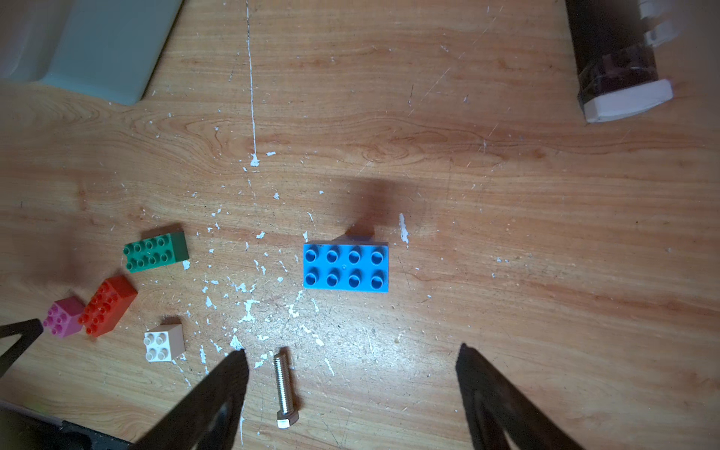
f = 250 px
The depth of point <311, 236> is 268 mm.
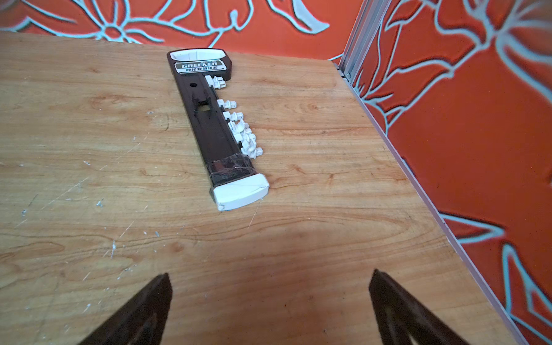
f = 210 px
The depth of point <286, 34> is 407 mm.
